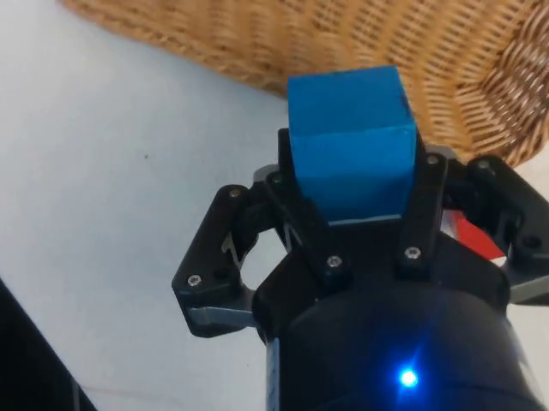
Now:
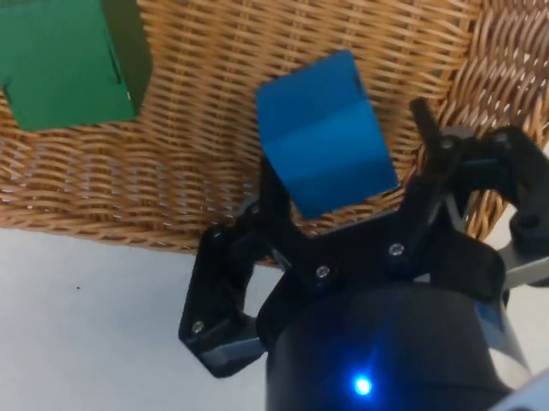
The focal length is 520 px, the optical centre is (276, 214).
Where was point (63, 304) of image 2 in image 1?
[125, 173]
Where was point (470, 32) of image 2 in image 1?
out of view
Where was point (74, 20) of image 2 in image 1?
out of view
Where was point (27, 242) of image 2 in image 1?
[112, 98]
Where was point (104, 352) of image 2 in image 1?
[148, 233]
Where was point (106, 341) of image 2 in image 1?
[154, 221]
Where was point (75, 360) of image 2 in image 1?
[118, 239]
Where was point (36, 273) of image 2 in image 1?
[110, 134]
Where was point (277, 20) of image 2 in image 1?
out of view
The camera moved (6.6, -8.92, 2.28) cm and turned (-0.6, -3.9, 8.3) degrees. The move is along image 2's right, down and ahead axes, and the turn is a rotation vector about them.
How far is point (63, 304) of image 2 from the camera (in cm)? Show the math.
Match in image 1: (125, 173)
Lens distortion: small
Corrected for the turn = (125, 173) rotated by (0.6, 3.9, -8.3) degrees = (158, 188)
Shift in y = 188 − 304 = -116 px
Pixels from centre = 188 − 214 = -26 px
Depth = (focal length × move down − pixels from centre × move ahead) ÷ shift = (520 × (-8.92) − (-26) × 2.28) ÷ (-116) = (-4638.4 − (-59.28)) ÷ (-116) = -4579.12 ÷ (-116) = 39.5 cm
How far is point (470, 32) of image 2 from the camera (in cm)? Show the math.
Match in image 1: out of view, so can't triangulate
Depth ≈ 25.9 cm
